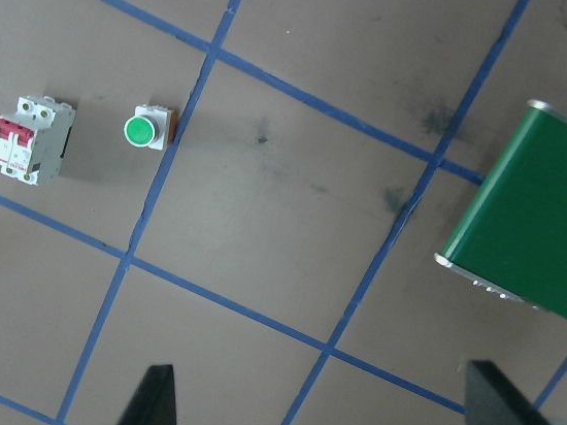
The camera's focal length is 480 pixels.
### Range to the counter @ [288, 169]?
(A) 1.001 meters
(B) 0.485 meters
(B) 0.485 meters

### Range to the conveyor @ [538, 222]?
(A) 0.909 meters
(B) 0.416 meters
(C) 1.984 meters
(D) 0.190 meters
(B) 0.416 meters

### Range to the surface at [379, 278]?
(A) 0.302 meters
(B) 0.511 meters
(B) 0.511 meters

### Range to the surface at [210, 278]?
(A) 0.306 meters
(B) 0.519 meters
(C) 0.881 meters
(B) 0.519 meters

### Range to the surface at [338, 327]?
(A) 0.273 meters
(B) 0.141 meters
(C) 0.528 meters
(C) 0.528 meters

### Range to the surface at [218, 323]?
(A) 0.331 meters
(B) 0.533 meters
(B) 0.533 meters

